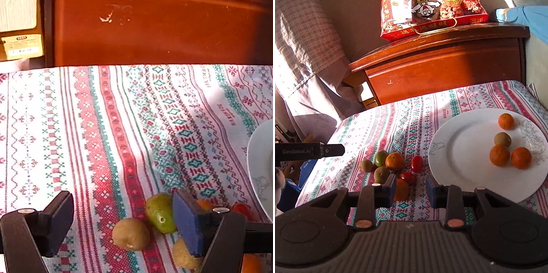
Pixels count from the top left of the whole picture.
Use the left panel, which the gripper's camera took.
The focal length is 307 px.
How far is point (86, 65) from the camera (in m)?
0.40
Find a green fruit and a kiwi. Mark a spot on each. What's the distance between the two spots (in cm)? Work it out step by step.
Green fruit: at (161, 212), depth ~ 23.6 cm
Kiwi: at (131, 234), depth ~ 21.9 cm
Difference across the image ~ 2.7 cm
Depth difference = 23.6 - 21.9 = 1.7 cm
Total distance = sqrt(difference across the image**2 + depth difference**2) = sqrt(2.7**2 + 1.7**2) = 3.2 cm
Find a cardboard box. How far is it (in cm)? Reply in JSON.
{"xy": [5, 25], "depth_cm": 45.4}
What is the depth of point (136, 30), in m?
0.37
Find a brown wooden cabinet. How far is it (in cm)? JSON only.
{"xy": [185, 17], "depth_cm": 37.1}
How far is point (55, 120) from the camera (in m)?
0.32
